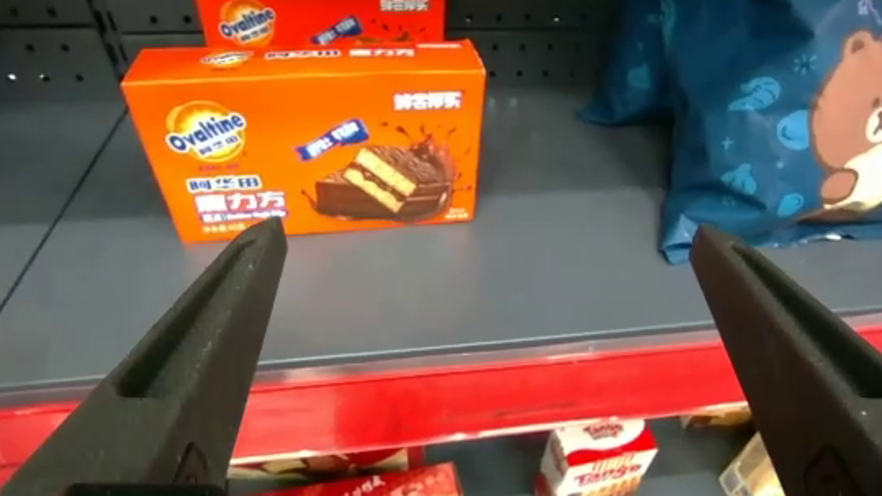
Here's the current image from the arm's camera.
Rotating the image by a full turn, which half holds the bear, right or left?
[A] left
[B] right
[B] right

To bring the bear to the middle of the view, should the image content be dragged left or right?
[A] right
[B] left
[B] left

